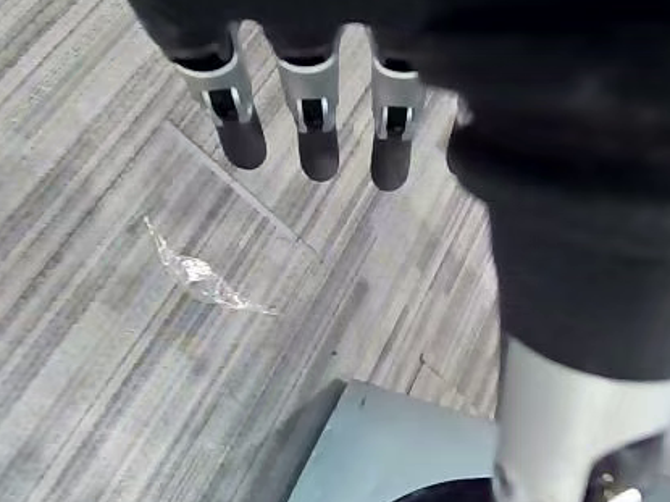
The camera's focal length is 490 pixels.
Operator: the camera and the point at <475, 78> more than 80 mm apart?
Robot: No
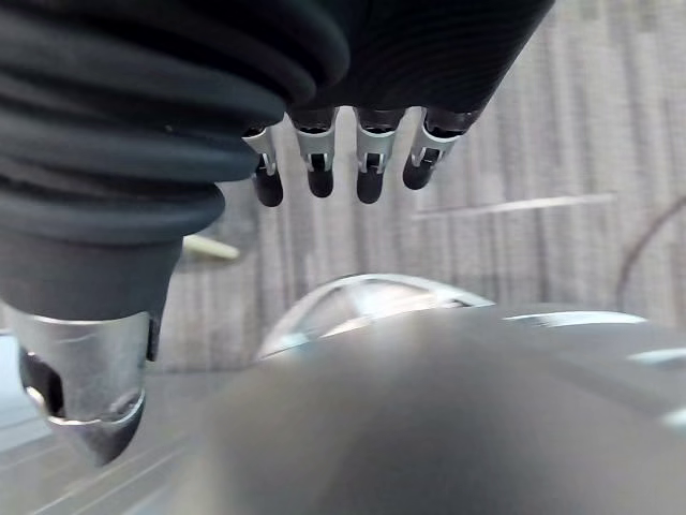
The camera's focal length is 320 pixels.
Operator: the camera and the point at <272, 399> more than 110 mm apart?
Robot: Yes
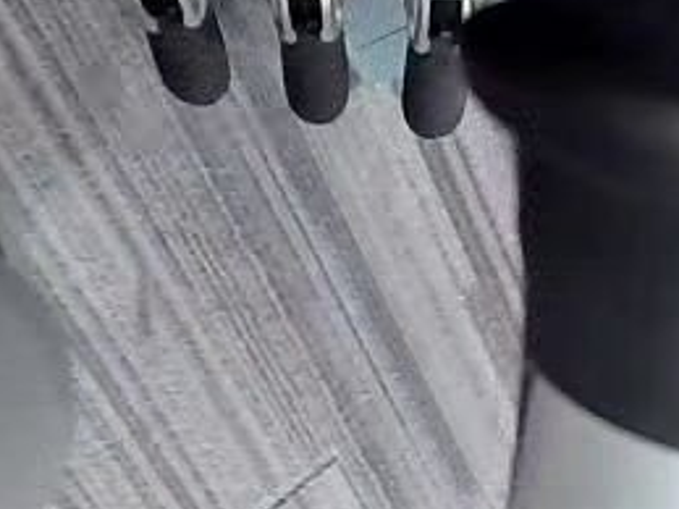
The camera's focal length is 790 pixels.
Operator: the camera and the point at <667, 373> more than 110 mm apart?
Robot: No
